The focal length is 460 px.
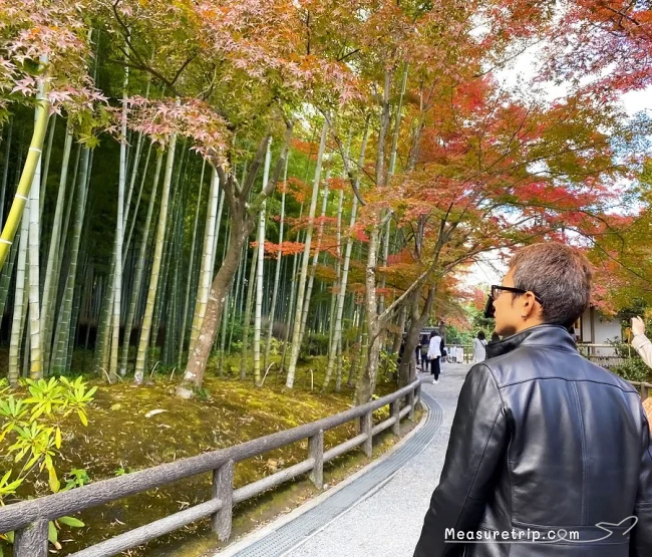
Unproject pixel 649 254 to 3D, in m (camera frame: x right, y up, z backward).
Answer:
(4.08, 0.30, -5.84)

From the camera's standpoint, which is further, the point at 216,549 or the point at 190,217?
the point at 190,217

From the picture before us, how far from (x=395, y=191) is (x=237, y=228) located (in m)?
1.63

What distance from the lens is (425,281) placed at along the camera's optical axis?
20.2 feet

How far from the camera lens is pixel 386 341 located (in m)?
12.5

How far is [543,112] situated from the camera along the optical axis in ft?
17.2

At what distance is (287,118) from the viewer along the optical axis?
4.30 meters

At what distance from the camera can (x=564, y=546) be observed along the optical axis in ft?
2.69

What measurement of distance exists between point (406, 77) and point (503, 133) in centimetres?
148

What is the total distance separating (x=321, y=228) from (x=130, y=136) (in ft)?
10.2

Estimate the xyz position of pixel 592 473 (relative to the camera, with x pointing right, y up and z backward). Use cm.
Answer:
(48, -35, -83)

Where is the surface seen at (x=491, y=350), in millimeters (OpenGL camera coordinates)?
(373, -163, -1046)

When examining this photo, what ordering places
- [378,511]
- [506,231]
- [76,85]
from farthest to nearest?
1. [506,231]
2. [378,511]
3. [76,85]

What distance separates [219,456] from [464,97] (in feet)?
17.8

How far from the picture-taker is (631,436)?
0.87 meters

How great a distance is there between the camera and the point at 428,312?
7.84m

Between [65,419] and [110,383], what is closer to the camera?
[65,419]

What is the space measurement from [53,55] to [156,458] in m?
2.55

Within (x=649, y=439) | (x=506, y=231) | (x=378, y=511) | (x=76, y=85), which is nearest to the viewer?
(x=649, y=439)

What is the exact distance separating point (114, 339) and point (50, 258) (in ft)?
3.78

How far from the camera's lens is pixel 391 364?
10562 millimetres

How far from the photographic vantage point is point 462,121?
20.1ft

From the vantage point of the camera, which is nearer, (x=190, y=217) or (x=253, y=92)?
(x=253, y=92)
